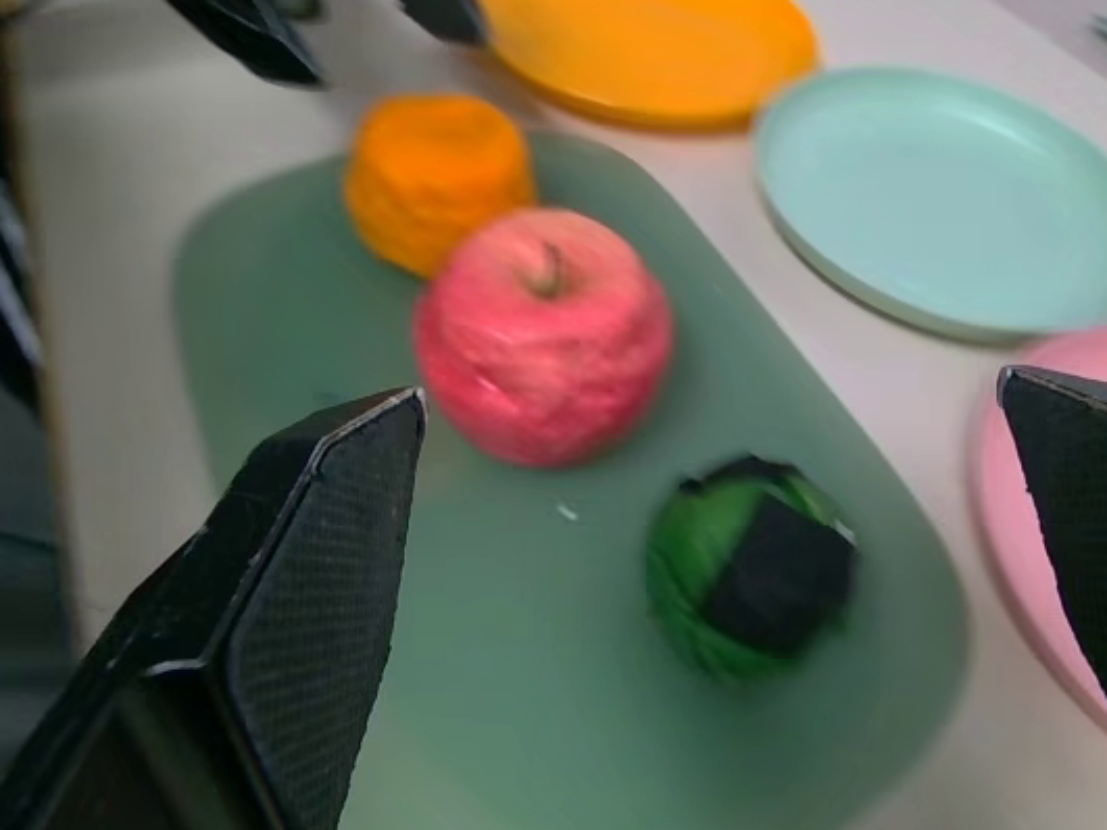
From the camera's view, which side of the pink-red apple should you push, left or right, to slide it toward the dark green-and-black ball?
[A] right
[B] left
[B]
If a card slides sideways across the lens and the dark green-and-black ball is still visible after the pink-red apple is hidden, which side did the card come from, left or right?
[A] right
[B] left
[B]
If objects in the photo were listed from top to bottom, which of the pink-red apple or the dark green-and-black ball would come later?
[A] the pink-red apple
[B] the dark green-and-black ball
[B]
